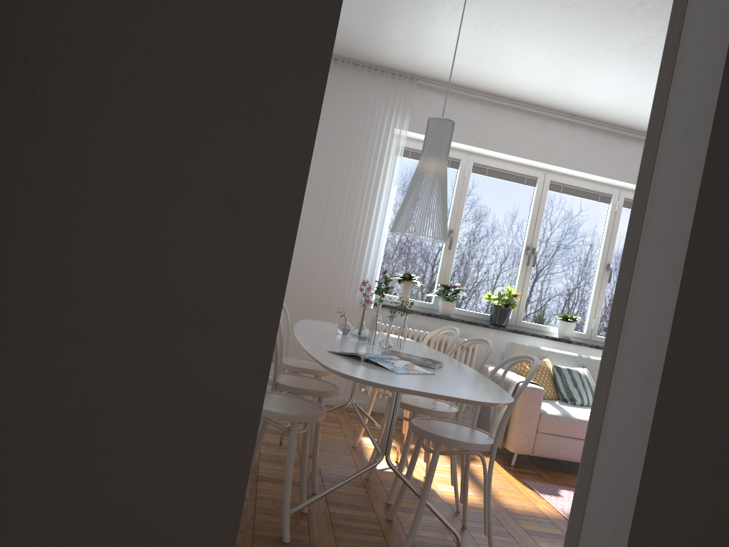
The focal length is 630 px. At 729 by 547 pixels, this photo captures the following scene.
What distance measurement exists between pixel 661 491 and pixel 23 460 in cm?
71

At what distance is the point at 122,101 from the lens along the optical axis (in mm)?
650

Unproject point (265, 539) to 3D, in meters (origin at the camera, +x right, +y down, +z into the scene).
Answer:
(-0.40, 1.04, 2.57)

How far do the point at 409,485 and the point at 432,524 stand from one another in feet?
1.58

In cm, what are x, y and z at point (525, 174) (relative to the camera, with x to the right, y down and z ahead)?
(149, -102, 588)

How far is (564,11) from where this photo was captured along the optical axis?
3.74 meters

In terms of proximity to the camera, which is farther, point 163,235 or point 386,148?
point 386,148

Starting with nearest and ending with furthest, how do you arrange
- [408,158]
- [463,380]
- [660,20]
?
[463,380], [660,20], [408,158]

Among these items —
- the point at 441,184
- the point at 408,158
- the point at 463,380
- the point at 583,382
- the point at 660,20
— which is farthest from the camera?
the point at 408,158

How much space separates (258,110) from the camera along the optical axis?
669 millimetres

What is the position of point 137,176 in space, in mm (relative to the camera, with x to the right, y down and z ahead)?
(-235, -112, 655)

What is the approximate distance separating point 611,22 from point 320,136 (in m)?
2.42

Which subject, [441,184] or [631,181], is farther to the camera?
[631,181]

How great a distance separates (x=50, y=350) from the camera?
2.13 feet

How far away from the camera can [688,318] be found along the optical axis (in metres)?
0.75

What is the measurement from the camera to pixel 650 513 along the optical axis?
0.75 metres

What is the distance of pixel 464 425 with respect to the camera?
121 inches

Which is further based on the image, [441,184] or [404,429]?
[404,429]

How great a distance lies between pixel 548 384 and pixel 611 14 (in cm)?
272

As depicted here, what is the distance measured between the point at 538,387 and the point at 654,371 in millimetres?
3941

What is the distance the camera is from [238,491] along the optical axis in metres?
0.68

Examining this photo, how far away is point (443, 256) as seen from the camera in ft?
18.9

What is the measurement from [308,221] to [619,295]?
14.9ft
